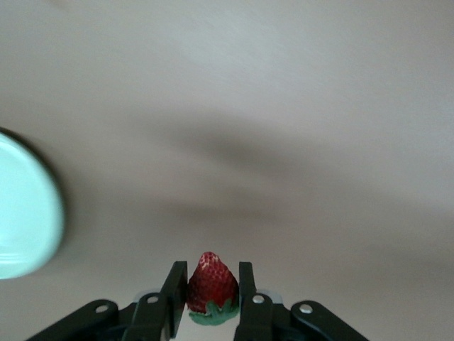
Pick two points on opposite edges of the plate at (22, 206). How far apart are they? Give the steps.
True size ≈ 15.0 cm
Opposite edges: (33, 150), (33, 271)
Size in the image = 271 - 150 = 121 px
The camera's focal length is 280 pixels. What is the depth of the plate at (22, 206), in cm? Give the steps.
Distance from the camera = focal length · true size / size in the image = 280 · 15.0 / 121 = 34.7 cm
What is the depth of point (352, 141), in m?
0.30
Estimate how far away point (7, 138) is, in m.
0.29
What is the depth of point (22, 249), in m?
0.35
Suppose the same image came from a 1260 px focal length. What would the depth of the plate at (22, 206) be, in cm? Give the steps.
Distance from the camera = focal length · true size / size in the image = 1260 · 15.0 / 121 = 156.2 cm
